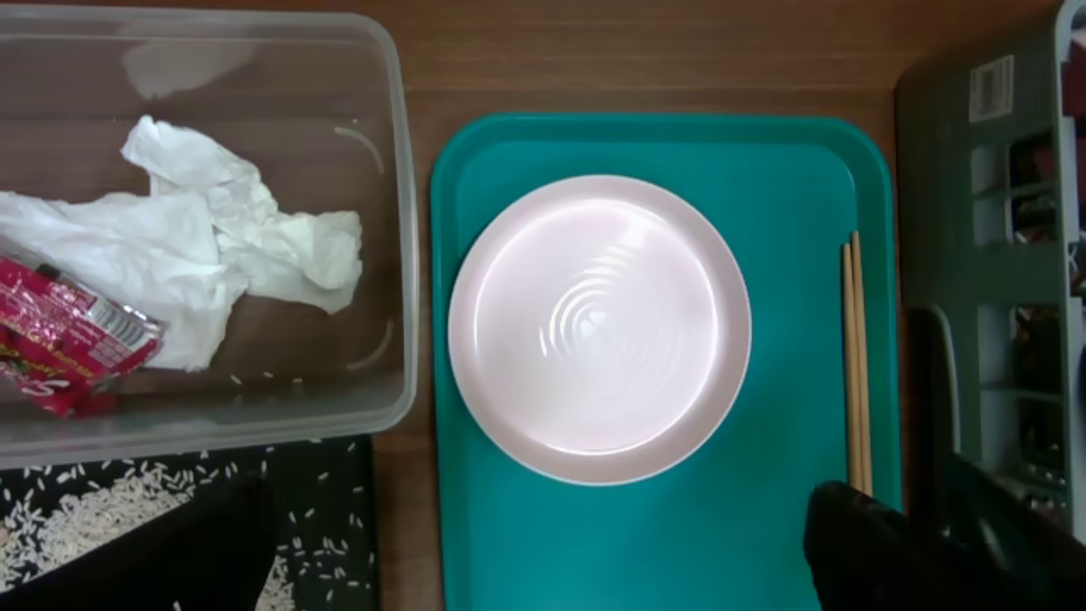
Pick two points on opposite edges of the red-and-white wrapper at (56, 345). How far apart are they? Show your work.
Actual span ≈ 5.9 cm
Opposite edges: (30, 397), (85, 289)
Span in pixels = √((85 − 30)² + (397 − 289)²) = 121 px
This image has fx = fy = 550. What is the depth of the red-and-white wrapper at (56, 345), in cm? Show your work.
Distance from the camera = focal length × actual span / span in pixels = 550 × 5.9 / 121 = 26.8 cm
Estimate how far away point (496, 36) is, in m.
0.35
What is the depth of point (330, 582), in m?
0.33
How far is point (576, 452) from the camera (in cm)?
34.2
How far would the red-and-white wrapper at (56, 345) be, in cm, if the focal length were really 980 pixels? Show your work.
Distance from the camera = focal length × actual span / span in pixels = 980 × 5.9 / 121 = 47.8 cm
